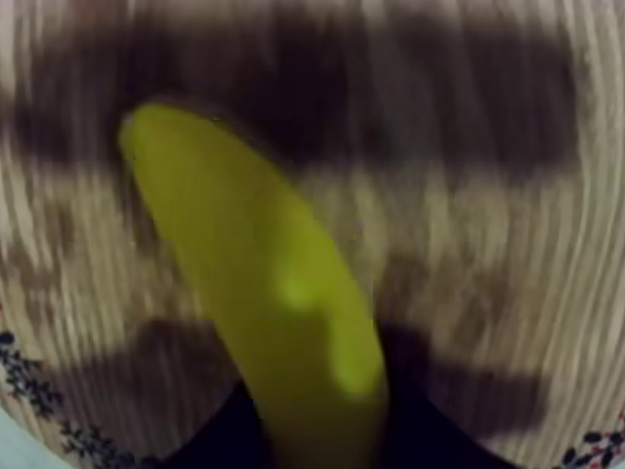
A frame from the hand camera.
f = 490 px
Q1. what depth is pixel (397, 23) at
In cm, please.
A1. 10.5

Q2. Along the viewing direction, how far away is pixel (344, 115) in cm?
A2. 11.4

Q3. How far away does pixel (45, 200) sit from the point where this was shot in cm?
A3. 12.4

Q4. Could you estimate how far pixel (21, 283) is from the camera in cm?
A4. 13.5

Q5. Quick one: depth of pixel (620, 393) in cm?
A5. 14.7

